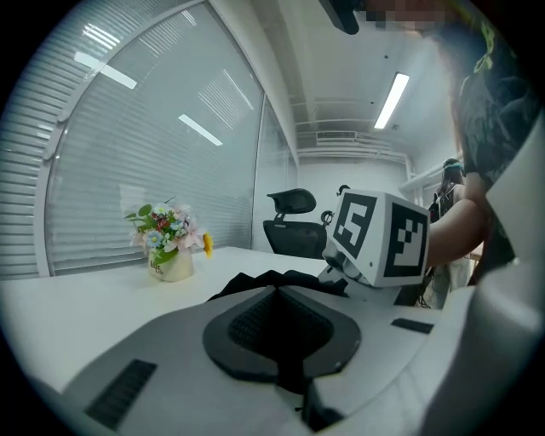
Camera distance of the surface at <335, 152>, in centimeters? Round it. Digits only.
272

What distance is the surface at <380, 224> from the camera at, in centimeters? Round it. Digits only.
7

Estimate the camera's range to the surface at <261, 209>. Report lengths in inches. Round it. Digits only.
47

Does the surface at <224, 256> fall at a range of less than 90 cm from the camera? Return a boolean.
True

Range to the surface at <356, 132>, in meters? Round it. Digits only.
2.21

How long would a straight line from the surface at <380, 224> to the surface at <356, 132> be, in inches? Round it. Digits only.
133

